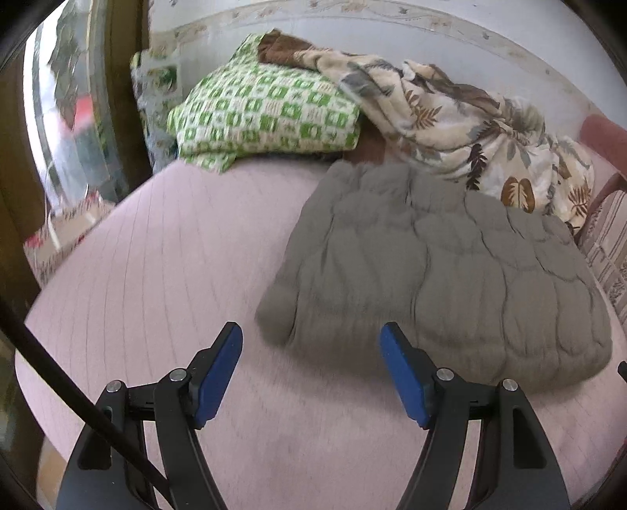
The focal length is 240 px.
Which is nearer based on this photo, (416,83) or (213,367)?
(213,367)

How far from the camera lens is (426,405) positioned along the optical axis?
0.062 m

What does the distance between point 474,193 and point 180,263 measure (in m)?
0.471

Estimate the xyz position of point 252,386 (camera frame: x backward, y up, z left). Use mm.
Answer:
(-210, -120, 58)

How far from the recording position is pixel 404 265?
20.0cm

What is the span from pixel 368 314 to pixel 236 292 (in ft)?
0.589

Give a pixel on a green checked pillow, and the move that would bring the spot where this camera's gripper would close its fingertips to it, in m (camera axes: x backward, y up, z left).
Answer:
[263,113], offset (-0.322, 0.364, 0.108)

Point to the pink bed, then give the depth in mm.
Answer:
(165,266), 320 mm

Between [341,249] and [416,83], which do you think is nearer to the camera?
[341,249]

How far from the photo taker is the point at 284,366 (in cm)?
23.0

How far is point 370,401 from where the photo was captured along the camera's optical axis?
0.205 metres

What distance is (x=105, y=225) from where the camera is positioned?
0.403 meters

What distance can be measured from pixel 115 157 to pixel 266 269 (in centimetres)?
89.0

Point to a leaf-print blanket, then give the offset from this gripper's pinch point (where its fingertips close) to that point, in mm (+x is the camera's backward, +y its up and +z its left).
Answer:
(470, 130), offset (-306, 364, -392)

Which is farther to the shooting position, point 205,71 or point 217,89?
point 205,71

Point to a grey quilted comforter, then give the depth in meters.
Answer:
(443, 270), 0.194 meters

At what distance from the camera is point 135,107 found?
0.611 metres

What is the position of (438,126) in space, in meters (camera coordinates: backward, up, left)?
(-0.464, 0.334, -0.309)

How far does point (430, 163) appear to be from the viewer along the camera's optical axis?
46.8 centimetres

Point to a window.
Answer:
(67,117)

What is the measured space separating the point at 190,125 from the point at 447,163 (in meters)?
0.655

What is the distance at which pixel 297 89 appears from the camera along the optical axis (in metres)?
0.423
